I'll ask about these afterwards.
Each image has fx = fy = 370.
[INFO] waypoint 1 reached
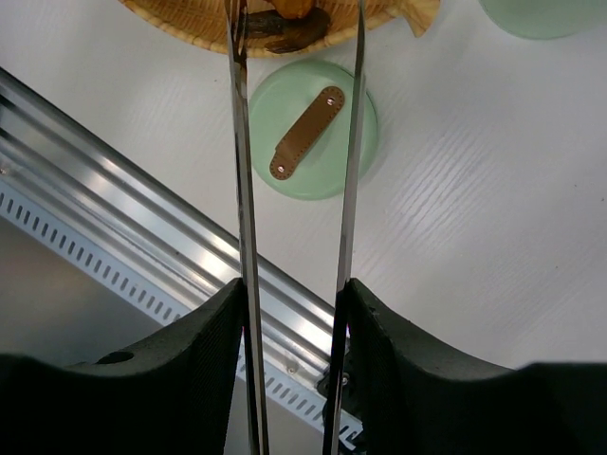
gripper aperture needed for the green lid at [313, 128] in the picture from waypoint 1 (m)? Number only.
0.077
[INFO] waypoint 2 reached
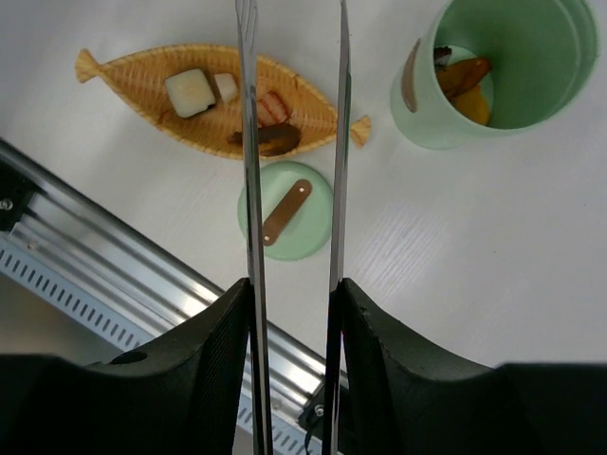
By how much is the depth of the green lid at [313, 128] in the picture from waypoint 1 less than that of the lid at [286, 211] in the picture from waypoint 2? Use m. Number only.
0.108
